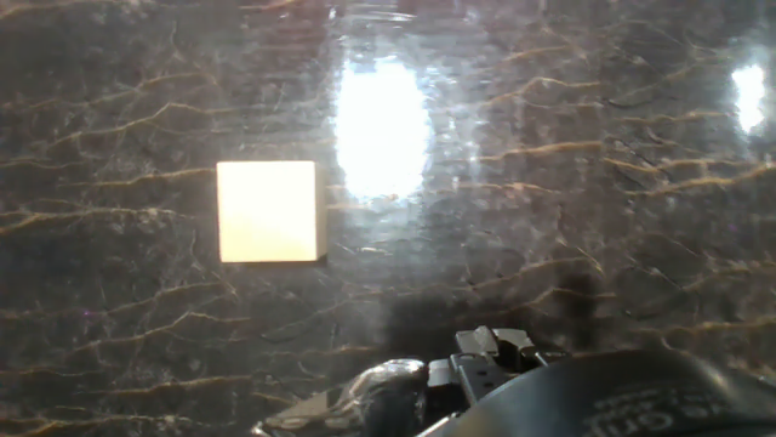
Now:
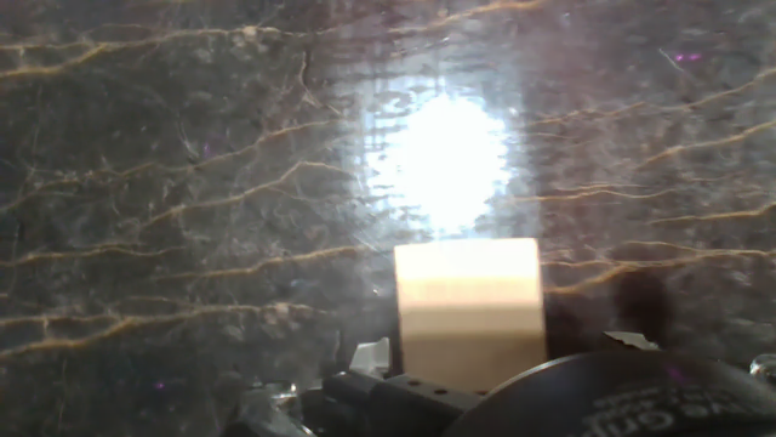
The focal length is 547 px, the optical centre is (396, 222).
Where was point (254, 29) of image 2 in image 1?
[137, 0]
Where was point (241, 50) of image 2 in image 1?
[128, 16]
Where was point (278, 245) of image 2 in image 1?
[150, 165]
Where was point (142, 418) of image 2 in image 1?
[47, 288]
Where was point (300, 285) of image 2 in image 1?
[167, 196]
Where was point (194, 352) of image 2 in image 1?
[86, 241]
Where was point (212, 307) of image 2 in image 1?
[101, 209]
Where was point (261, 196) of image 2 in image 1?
[139, 127]
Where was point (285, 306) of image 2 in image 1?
[155, 210]
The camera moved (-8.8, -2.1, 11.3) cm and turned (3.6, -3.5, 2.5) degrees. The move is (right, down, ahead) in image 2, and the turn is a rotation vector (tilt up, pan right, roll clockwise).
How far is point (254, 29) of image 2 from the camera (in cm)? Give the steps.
In image 1: (137, 0)
Lens distortion: small
With the camera's turn undone = (137, 0) rotated by (-3.6, 3.5, -2.5) degrees = (174, 54)
Parallax in x = 174 - 254 = -80 px
Pixels from centre = 174 - 396 = -222 px
Depth = (focal length * move right - pixels from centre * move ahead) / parallax = (547 * (-8.8) - (-222) * 11.3) / (-80) = (-4813.6 - (-2508.6)) / (-80) = -2305 / (-80) = 28.8 cm
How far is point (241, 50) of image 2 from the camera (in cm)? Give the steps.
In image 1: (128, 16)
Lens distortion: small
With the camera's turn undone = (128, 16) rotated by (-3.6, 3.5, -2.5) degrees = (166, 70)
Parallax in x = 166 - 241 = -75 px
Pixels from centre = 166 - 396 = -230 px
Depth = (focal length * move right - pixels from centre * move ahead) / parallax = (547 * (-8.8) - (-230) * 11.3) / (-75) = (-4813.6 - (-2599)) / (-75) = -2214.6 / (-75) = 29.5 cm
